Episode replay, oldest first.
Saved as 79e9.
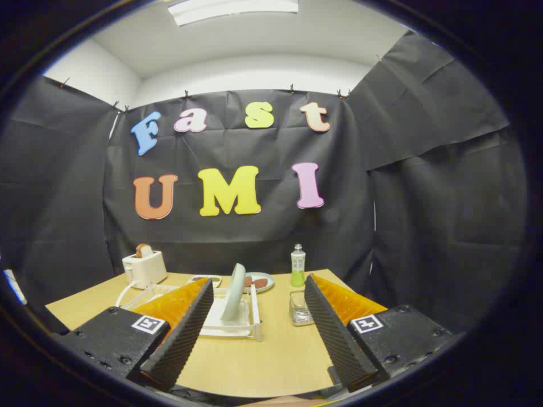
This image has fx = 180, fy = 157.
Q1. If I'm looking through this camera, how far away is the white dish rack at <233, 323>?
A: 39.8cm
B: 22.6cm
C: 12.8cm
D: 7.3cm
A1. A: 39.8cm

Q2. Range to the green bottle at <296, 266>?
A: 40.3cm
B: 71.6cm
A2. B: 71.6cm

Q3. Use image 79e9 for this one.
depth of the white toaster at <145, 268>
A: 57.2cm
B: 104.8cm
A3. A: 57.2cm

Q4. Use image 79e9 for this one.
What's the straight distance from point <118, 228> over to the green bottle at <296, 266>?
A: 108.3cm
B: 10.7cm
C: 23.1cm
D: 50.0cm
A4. A: 108.3cm

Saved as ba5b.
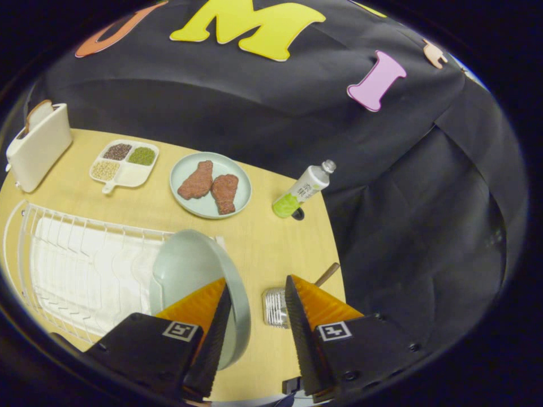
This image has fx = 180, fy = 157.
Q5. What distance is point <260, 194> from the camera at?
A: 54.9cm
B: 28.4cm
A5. A: 54.9cm

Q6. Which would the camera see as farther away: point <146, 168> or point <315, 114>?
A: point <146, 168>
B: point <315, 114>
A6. B: point <315, 114>

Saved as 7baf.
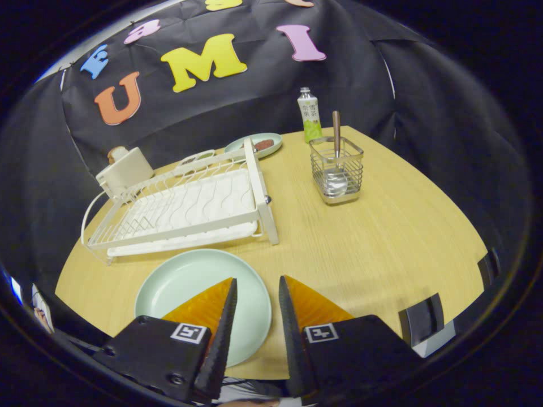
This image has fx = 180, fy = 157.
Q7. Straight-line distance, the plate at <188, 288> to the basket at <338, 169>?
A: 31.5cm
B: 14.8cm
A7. A: 31.5cm

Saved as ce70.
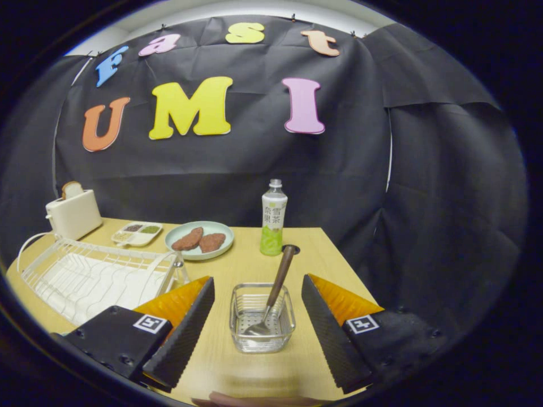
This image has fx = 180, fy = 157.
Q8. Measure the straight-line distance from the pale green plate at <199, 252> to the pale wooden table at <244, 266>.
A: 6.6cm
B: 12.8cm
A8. B: 12.8cm

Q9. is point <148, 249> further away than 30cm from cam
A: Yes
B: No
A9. A: Yes

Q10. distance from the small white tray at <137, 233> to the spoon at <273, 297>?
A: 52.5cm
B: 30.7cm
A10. A: 52.5cm

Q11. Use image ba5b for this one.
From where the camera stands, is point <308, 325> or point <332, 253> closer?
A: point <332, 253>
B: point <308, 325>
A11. B: point <308, 325>

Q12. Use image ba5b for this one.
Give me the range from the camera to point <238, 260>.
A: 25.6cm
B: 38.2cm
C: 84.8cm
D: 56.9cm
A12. B: 38.2cm

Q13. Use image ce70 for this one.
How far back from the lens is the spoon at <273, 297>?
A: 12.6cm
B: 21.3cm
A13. B: 21.3cm

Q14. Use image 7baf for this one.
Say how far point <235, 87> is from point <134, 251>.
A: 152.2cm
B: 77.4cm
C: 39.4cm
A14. B: 77.4cm

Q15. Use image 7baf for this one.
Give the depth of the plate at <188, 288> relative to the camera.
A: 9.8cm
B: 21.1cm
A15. B: 21.1cm

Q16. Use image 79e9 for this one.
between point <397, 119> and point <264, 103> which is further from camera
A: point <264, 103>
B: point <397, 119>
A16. A: point <264, 103>

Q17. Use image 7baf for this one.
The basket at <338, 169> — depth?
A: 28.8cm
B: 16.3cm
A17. A: 28.8cm

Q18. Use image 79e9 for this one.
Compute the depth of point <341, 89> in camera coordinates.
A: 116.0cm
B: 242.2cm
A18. A: 116.0cm

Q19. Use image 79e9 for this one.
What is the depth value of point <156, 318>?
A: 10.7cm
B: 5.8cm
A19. B: 5.8cm

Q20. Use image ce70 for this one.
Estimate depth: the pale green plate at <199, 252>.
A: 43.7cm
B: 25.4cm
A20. A: 43.7cm

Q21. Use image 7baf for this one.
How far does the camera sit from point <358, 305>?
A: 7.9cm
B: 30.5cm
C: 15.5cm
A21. C: 15.5cm

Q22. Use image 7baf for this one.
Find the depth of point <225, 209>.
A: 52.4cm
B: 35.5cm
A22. B: 35.5cm

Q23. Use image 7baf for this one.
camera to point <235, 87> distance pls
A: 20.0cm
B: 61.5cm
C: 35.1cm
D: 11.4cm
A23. B: 61.5cm

